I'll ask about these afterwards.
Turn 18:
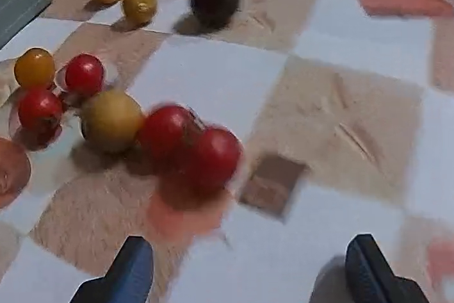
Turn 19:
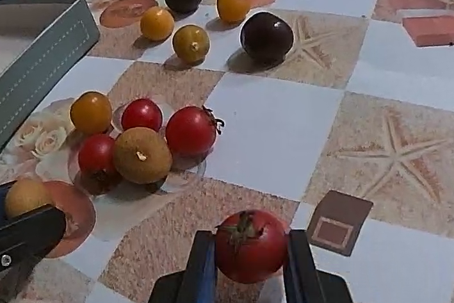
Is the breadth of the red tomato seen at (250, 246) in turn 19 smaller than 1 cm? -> no
